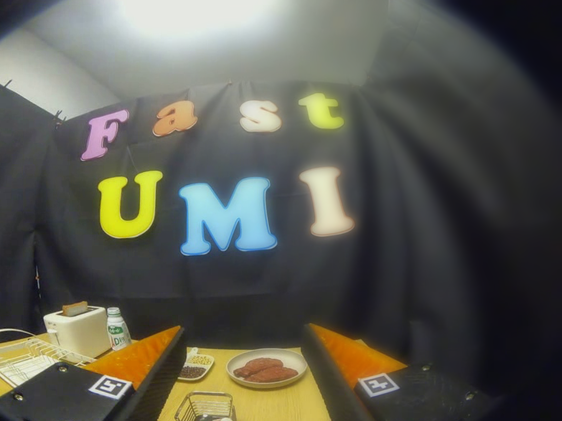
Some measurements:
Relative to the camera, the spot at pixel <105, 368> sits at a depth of 6 centimeters.
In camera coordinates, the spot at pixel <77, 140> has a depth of 86 centimeters.
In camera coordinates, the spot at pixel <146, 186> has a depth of 82 centimeters.
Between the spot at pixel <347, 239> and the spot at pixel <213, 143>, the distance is 68 centimeters.
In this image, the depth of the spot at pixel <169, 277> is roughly 72 centimeters.
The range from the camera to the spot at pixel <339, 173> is 90 centimeters.
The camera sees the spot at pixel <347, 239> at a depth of 82 centimeters.
